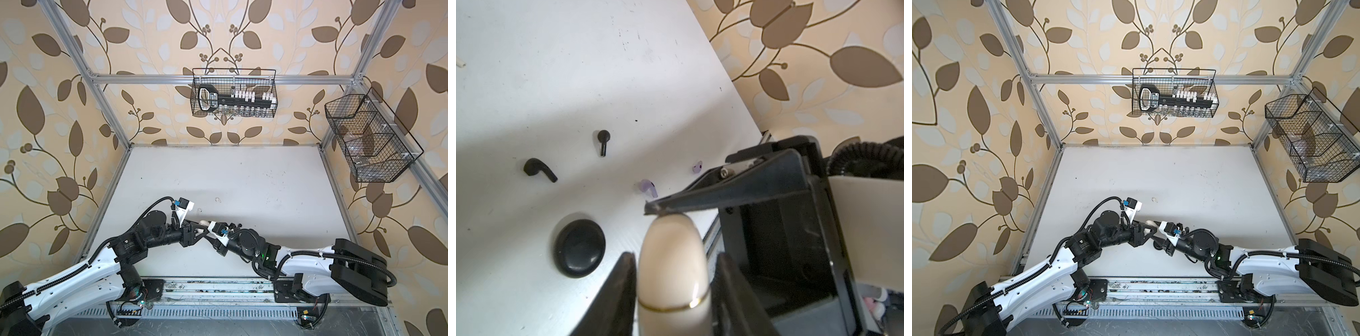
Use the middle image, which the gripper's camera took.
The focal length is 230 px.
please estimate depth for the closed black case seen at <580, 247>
8.4 in.
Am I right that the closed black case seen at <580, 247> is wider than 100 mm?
Nope.
